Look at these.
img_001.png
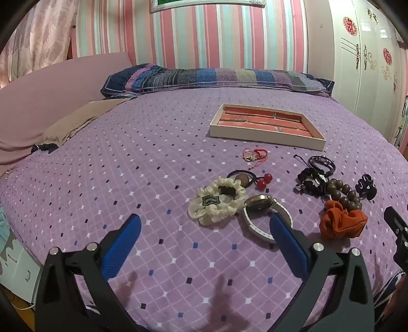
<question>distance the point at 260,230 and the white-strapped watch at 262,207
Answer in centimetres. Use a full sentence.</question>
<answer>The real-world distance between the point at 260,230 and the white-strapped watch at 262,207 is approximately 3.8 centimetres.</answer>
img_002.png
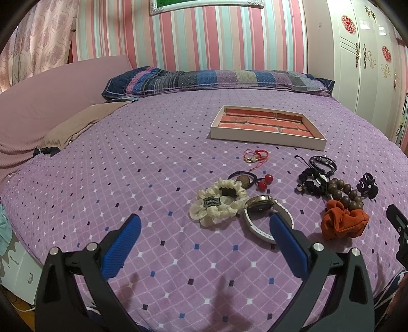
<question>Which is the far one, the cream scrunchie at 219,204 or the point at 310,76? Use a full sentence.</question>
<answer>Ranking the cream scrunchie at 219,204 and the point at 310,76 by depth, the farther comes out as the point at 310,76.</answer>
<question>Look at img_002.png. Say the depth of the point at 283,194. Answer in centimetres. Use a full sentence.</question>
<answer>From where the picture was taken, the point at 283,194 is about 24.0 centimetres away.</answer>
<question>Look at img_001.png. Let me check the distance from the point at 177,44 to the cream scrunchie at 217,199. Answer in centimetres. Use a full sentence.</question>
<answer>The segment joining the point at 177,44 and the cream scrunchie at 217,199 has a length of 195.5 centimetres.</answer>
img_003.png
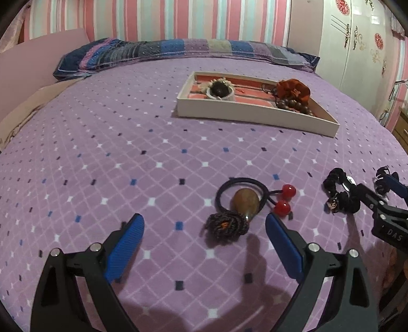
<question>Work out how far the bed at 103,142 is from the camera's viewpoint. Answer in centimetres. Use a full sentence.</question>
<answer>Seen from the camera, the bed at 103,142 lies at a depth of 21.3 centimetres.</answer>
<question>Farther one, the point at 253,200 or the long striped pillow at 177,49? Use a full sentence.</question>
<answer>Comparing the point at 253,200 with the long striped pillow at 177,49, the object at greater depth is the long striped pillow at 177,49.</answer>
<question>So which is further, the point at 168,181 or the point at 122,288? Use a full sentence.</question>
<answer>Comparing how far the point at 168,181 and the point at 122,288 are from the camera, the farther is the point at 168,181.</answer>
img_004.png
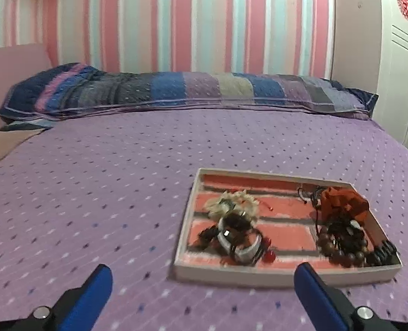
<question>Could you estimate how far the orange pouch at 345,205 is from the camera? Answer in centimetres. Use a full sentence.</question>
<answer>From the viewpoint of this photo, the orange pouch at 345,205 is 33.0 centimetres away.</answer>
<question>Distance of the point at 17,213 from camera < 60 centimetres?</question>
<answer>yes</answer>
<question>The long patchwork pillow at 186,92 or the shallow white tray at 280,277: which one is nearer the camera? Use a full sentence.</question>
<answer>Between the long patchwork pillow at 186,92 and the shallow white tray at 280,277, the one more in the foreground is the shallow white tray.</answer>
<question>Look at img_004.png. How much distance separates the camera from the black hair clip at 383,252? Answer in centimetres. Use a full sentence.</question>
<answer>Measured from the camera, the black hair clip at 383,252 is 24.7 centimetres away.</answer>
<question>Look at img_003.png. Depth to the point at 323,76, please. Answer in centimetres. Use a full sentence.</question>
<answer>Measured from the camera, the point at 323,76 is 100.9 centimetres away.</answer>
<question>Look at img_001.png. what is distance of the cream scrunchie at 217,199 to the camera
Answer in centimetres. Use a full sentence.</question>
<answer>Relative to the camera, the cream scrunchie at 217,199 sits at a depth of 23.1 centimetres.</answer>
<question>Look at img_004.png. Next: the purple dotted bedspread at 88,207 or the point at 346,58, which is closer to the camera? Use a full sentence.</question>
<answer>The purple dotted bedspread at 88,207 and the point at 346,58 differ in depth, and the closer of them is the purple dotted bedspread at 88,207.</answer>
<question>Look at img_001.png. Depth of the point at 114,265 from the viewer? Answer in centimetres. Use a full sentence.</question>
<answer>The point at 114,265 is at a depth of 6.3 centimetres.</answer>
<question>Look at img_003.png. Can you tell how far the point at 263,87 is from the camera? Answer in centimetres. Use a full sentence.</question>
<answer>The point at 263,87 lies at roughly 42.5 centimetres from the camera.</answer>
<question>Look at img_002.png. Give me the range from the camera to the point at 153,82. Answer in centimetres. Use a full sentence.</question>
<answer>In camera coordinates, the point at 153,82 has a depth of 120.8 centimetres.</answer>
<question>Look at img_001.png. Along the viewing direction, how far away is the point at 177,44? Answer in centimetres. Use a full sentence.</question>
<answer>The z-distance from the camera to the point at 177,44 is 142.9 centimetres.</answer>
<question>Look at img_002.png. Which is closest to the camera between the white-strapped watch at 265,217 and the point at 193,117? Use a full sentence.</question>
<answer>Looking at the white-strapped watch at 265,217 and the point at 193,117, what sits nearer the lens is the white-strapped watch at 265,217.</answer>
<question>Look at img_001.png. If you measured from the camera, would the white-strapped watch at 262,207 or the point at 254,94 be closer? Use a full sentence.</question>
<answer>Between the white-strapped watch at 262,207 and the point at 254,94, the one more in the foreground is the white-strapped watch at 262,207.</answer>
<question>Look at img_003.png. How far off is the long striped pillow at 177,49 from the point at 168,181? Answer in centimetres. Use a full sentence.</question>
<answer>The Euclidean distance from the point at 168,181 to the long striped pillow at 177,49 measures 107.5 centimetres.</answer>
